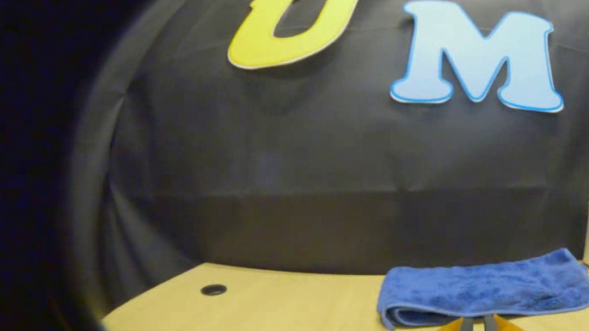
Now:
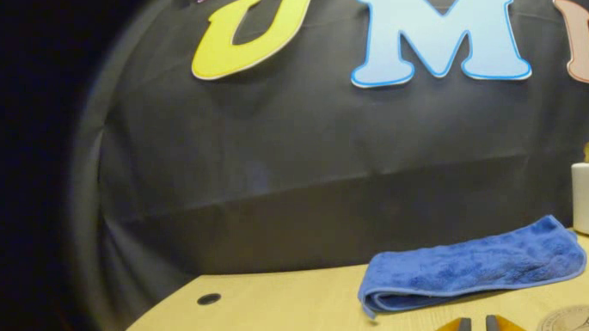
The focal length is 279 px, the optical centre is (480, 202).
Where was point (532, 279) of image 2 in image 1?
[545, 308]
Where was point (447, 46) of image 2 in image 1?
[486, 71]
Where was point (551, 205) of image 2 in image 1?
[565, 238]
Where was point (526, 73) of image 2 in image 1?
[558, 107]
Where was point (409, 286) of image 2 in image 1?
[430, 305]
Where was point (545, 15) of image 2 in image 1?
[581, 47]
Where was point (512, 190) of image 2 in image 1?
[531, 218]
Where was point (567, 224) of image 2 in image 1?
[579, 257]
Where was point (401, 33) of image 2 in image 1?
[443, 51]
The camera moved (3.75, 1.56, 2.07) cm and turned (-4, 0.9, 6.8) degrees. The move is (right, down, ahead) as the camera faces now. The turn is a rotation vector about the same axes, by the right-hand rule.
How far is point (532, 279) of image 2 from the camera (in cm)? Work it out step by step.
Match in image 1: (545, 308)
Lens distortion: too large to triangulate
Depth by eye ≈ 40.1 cm
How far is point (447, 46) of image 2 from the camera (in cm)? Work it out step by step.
Match in image 1: (486, 71)
Lens distortion: too large to triangulate
Depth by eye ≈ 53.8 cm
